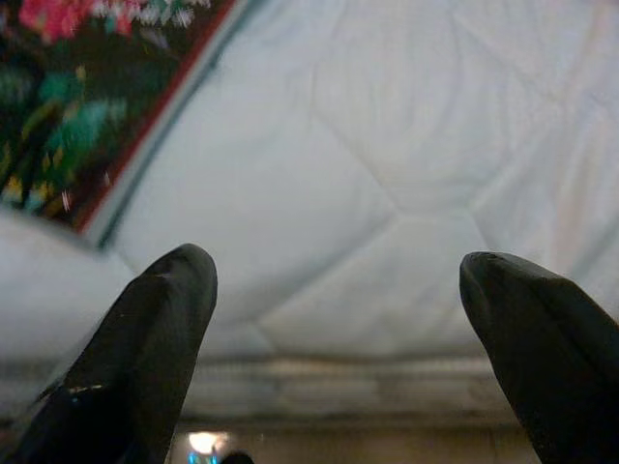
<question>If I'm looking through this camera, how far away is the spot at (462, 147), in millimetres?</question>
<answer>The depth is 203 millimetres.</answer>
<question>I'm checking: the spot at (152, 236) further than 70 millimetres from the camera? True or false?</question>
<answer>true</answer>
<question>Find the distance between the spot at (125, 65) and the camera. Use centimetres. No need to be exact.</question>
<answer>About 19 centimetres from the camera.</answer>
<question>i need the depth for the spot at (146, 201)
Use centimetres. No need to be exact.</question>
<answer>About 18 centimetres.</answer>
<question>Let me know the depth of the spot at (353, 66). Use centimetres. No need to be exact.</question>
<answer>Looks like 21 centimetres.</answer>
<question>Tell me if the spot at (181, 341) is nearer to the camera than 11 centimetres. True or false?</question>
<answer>true</answer>
